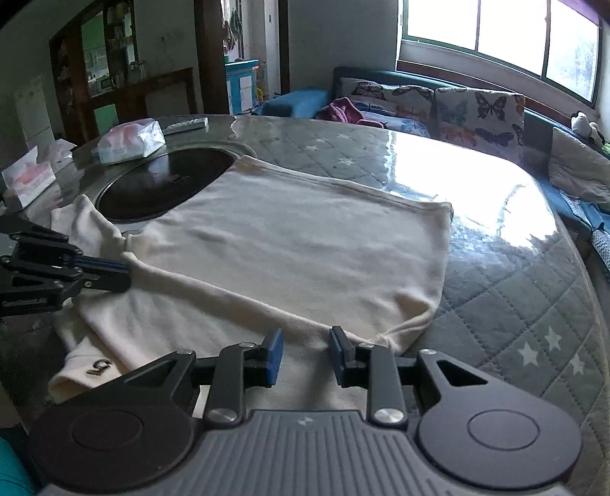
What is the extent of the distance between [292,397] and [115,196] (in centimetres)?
40.1

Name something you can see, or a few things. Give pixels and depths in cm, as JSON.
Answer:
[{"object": "cream long-sleeved garment", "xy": [305, 236], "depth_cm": 25.6}, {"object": "grey quilted cover", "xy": [515, 286], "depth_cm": 21.4}, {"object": "remote", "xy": [186, 124], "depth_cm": 56.6}]

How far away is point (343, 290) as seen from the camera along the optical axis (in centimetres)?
20.7

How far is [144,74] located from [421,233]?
2.909 meters

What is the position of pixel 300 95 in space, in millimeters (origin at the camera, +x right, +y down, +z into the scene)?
(-18, -959, 1412)

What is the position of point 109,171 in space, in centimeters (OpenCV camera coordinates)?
(-38.2, -18.3, 44.1)

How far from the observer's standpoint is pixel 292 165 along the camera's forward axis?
0.391 metres

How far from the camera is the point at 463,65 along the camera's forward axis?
5.538 feet

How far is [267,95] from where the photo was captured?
3.767 meters

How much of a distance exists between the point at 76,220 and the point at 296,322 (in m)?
0.347

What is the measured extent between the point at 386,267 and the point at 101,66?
5354 millimetres

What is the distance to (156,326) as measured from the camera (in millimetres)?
184

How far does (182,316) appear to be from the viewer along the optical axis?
190 mm

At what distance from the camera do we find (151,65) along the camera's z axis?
196.9cm

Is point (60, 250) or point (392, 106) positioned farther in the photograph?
point (392, 106)

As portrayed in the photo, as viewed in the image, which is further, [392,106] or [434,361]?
[392,106]

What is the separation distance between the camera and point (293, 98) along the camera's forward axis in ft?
4.433

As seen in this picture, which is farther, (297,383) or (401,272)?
(401,272)
